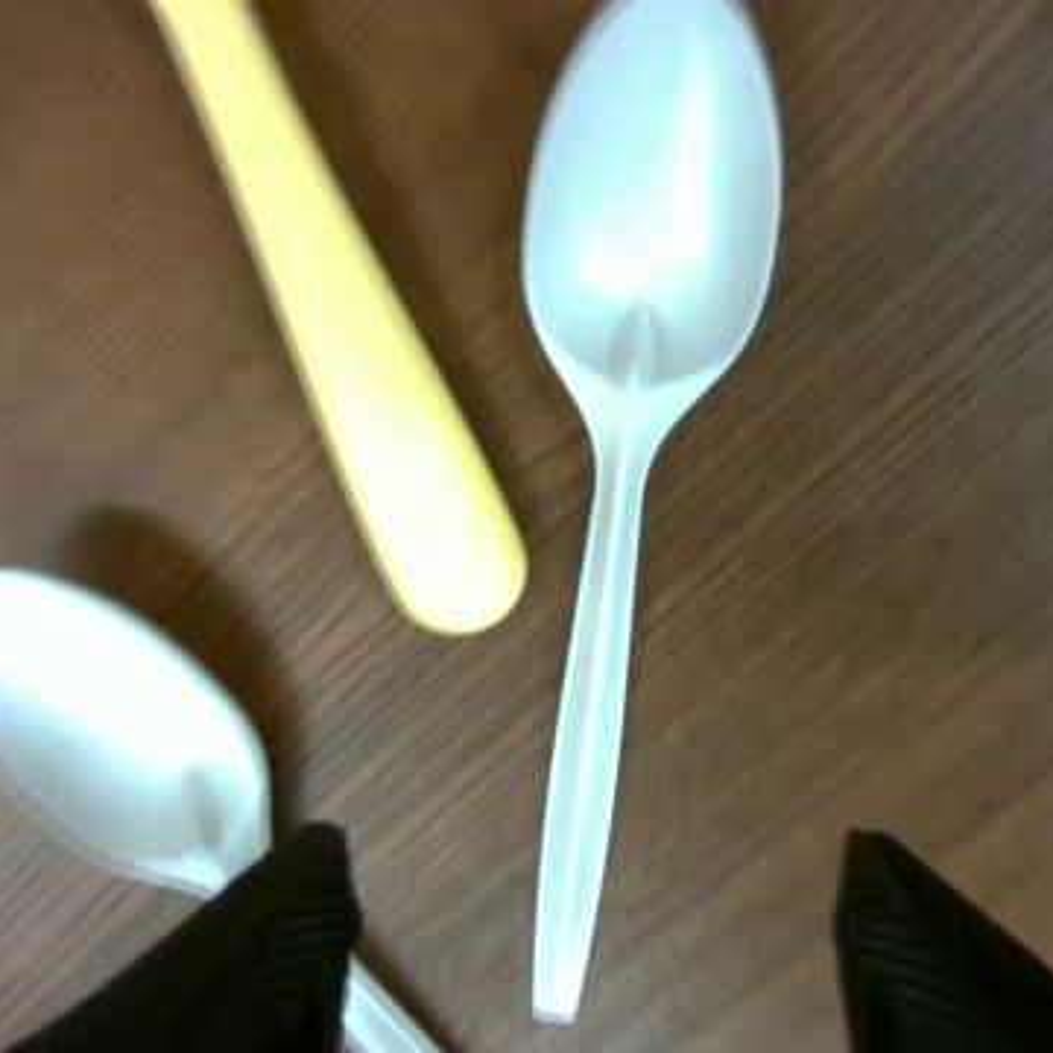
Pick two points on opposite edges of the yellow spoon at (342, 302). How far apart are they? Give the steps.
Actual span ≈ 1.8 cm
Edges: (284, 330), (388, 282)
Span in pixels = √((388 - 284)² + (330 - 282)²) = 115 px
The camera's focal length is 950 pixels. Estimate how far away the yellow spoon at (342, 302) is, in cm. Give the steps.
Distance = focal length × actual span / span in pixels = 950 × 1.8 / 115 = 14.9 cm
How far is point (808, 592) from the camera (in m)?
0.157
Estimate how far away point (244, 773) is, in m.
0.155
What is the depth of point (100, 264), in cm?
15.2
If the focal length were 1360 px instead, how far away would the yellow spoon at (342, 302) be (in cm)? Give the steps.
Distance = focal length × actual span / span in pixels = 1360 × 1.8 / 115 = 21.3 cm
